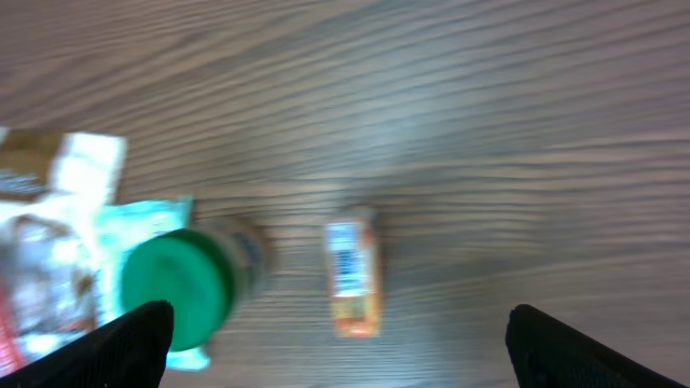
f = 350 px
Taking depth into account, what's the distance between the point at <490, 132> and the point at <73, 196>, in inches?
Best guess: 12.4 inches.
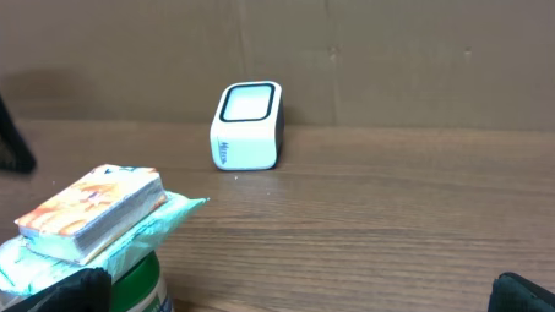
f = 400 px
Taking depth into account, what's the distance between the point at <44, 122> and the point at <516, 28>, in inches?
Best guess: 34.6 inches.
